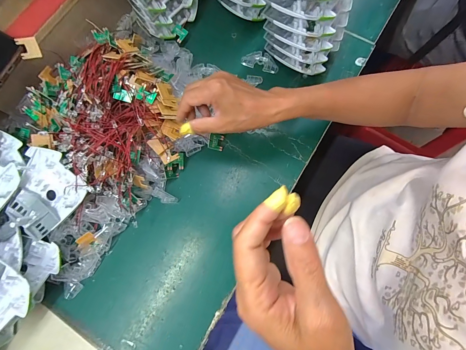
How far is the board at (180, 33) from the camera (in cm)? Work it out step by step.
Opposite edges: (185, 29), (176, 41)
Real size ≈ 2.8 cm
Size in the image = √((185 − 176)² + (41 − 29)²) = 15 px
Focal length ≈ 250 px
Distance = focal length × real size ÷ size in the image = 250 × 2.8 ÷ 15 = 46.7 cm
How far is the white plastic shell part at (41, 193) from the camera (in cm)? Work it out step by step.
Opposite edges: (61, 154), (9, 218)
Real size ≈ 11.5 cm
Size in the image = √((61 − 9)² + (218 − 154)²) = 82 px
Distance = focal length × real size ÷ size in the image = 250 × 11.5 ÷ 82 = 35.1 cm
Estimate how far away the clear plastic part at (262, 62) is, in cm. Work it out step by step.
Opposite edges: (241, 57), (278, 68)
Real size ≈ 6.8 cm
Size in the image = √((278 − 241)² + (68 − 57)²) = 39 px
Distance = focal length × real size ÷ size in the image = 250 × 6.8 ÷ 39 = 43.6 cm
